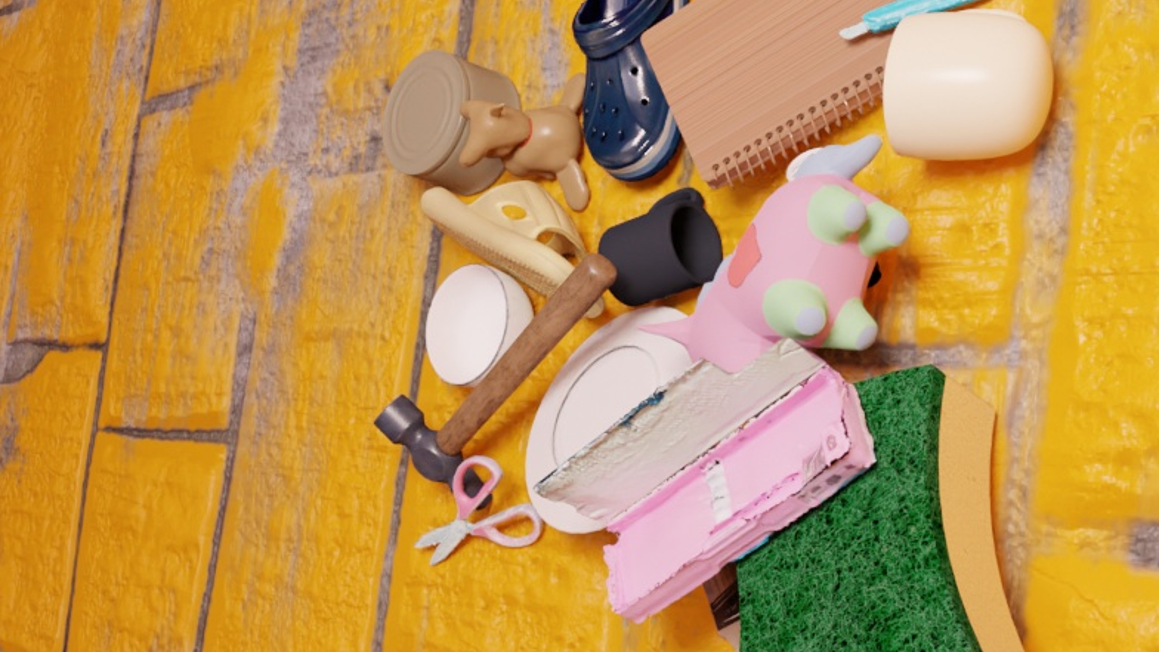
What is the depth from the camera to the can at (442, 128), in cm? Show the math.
Edge pixels: (382, 122), (504, 169)
True size across the line of sight ≈ 12.9 cm
Size in the image = √((504 - 382)² + (169 - 122)²) = 131 px
Focal length ≈ 1360 px
Distance from the camera = focal length × true size / size in the image = 1360 × 12.9 / 131 = 133.9 cm
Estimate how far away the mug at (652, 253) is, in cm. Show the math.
Edge pixels: (609, 290), (720, 238)
True size across the line of sight ≈ 10.2 cm
Size in the image = √((720 - 609)² + (290 - 238)²) = 123 px
Distance from the camera = focal length × true size / size in the image = 1360 × 10.2 / 123 = 112.8 cm
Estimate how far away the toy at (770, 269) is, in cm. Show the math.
Edge pixels: (880, 137), (690, 356)
True size across the line of sight ≈ 20.9 cm
Size in the image = √((880 - 690)² + (356 - 137)²) = 290 px
Distance from the camera = focal length × true size / size in the image = 1360 × 20.9 / 290 = 98.0 cm
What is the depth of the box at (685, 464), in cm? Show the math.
Edge pixels: (604, 559), (853, 388)
True size across the line of sight ≈ 20.7 cm
Size in the image = √((853 - 604)² + (559 - 388)²) = 302 px
Distance from the camera = focal length × true size / size in the image = 1360 × 20.7 / 302 = 93.2 cm
